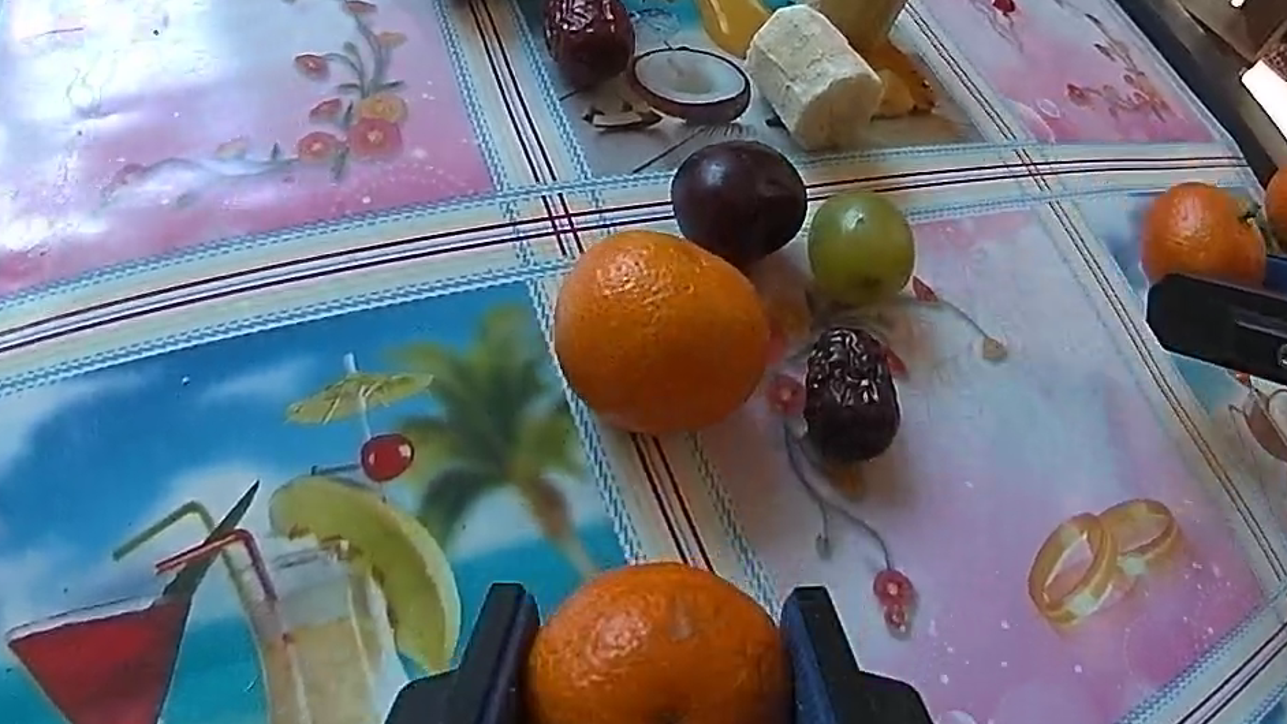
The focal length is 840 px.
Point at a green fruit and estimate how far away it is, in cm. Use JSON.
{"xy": [861, 247], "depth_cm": 16.1}
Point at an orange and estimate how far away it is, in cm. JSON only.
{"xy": [656, 678], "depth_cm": 9.6}
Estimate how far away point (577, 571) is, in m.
0.133
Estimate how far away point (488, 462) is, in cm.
13.8
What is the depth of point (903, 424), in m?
0.164
